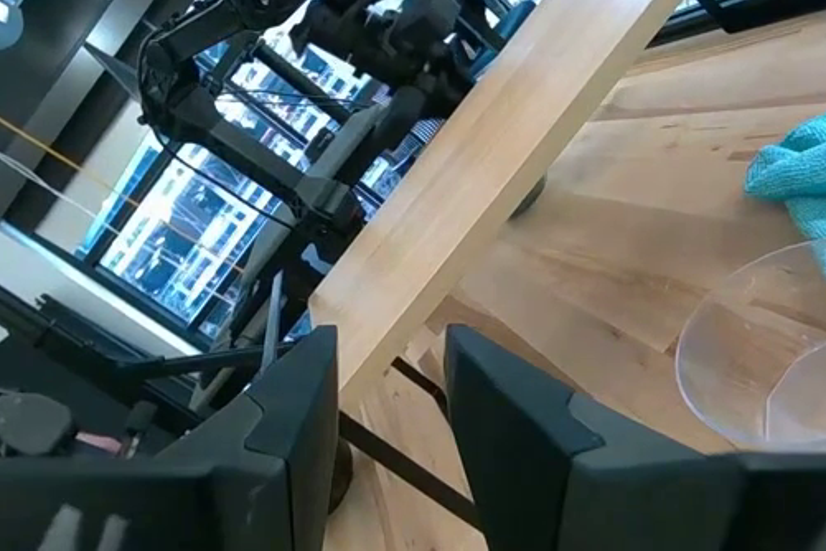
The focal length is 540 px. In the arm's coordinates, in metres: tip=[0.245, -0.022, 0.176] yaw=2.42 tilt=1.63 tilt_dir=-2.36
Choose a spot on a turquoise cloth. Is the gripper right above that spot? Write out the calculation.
Turquoise cloth: pixel (807, 170)
Going straight down, the gripper lands: below the picture
Error right in the picture ≈ 0.152 m
Error up in the picture ≈ 0.169 m
Picture right, in the arm's axes = (cos(yaw), sin(yaw)) = (cos(2.42), sin(2.42)) = (-0.751, 0.661)
Picture up, in the arm's axes = (-sin(yaw), cos(yaw)) = (-0.661, -0.751)
Move = error right × picture right + error up × picture up = 0.152 × (-0.751, 0.661) + 0.169 × (-0.661, -0.751) = (-0.226, -0.026) m
Goal = tip + move = (0.245, -0.022) + (-0.226, -0.026) = (0.019, -0.048) m
Distance to move = √((-0.226)² + (-0.026)²) = 0.227 m
Lined up (within 0.02 m)? 0.227 ≥ 0.02, so no
